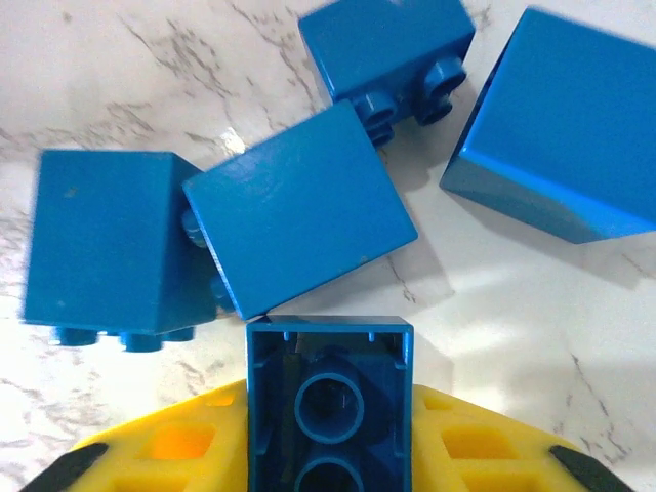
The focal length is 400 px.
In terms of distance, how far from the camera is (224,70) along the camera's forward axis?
0.387 feet

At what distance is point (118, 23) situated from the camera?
4.86 inches

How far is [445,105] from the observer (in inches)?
3.80

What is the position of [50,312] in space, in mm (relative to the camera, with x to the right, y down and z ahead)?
(-59, 13, 84)

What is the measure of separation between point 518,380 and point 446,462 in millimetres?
50

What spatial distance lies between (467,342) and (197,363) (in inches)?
2.87

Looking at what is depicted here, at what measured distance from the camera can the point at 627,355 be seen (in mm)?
99

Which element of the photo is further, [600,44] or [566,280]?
[566,280]

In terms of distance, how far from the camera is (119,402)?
11.3 centimetres

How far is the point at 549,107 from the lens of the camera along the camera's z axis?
0.248ft

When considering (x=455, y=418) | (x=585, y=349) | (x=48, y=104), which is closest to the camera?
(x=455, y=418)

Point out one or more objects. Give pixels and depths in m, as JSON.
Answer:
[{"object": "small blue plastic studded brick", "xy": [328, 402], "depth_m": 0.082}]

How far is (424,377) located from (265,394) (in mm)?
45

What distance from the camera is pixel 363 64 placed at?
0.265ft

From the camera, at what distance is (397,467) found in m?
0.076

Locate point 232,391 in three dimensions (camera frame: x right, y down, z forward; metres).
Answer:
(-0.020, 0.030, 0.084)

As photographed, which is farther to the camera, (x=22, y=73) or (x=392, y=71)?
(x=22, y=73)

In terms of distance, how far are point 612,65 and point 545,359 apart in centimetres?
6.8
